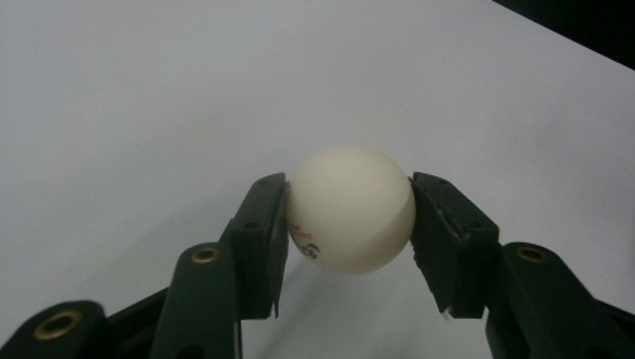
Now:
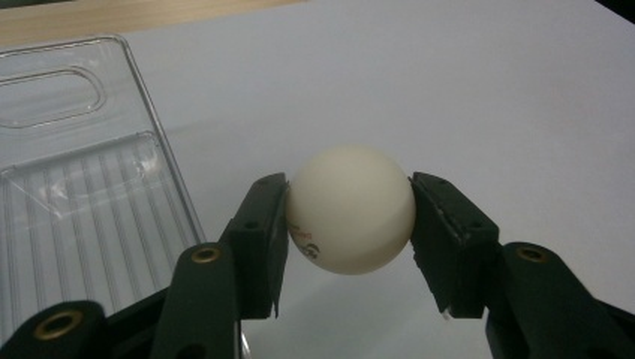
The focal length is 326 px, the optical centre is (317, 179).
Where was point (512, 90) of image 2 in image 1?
[311, 108]
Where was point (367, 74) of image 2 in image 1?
[31, 135]
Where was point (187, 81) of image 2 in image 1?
out of view
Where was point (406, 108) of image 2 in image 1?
[99, 192]
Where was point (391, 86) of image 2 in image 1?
[79, 150]
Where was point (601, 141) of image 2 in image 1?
[442, 164]
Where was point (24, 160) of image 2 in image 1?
out of view
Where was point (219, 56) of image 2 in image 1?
out of view
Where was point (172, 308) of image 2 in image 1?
on the gripper
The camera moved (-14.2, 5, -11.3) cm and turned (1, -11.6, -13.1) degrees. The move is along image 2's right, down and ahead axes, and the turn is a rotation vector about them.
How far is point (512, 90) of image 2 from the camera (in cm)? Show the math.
Same point in image 1: (311, 108)
Lens distortion: small
Corrected for the turn = (311, 108) rotated by (-1, 11.6, 13.1) degrees = (393, 121)
Parallax in x = 393 - 512 = -119 px
Pixels from centre = 393 - 317 = 76 px
Depth = (focal length * move right - pixels from centre * move ahead) / parallax = (326 * (-14.2) - 76 * (-11.3)) / (-119) = (-4629.2 - (-858.8)) / (-119) = -3770.4 / (-119) = 31.7 cm
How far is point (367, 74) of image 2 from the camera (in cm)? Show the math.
Same point in image 1: (31, 135)
Lens distortion: small
Corrected for the turn = (31, 135) rotated by (-1, 11.6, 13.1) degrees = (145, 98)
Parallax in x = 145 - 367 = -222 px
Pixels from centre = 145 - 317 = -172 px
Depth = (focal length * move right - pixels from centre * move ahead) / parallax = (326 * (-14.2) - (-172) * (-11.3)) / (-222) = (-4629.2 - 1943.6) / (-222) = -6572.8 / (-222) = 29.6 cm
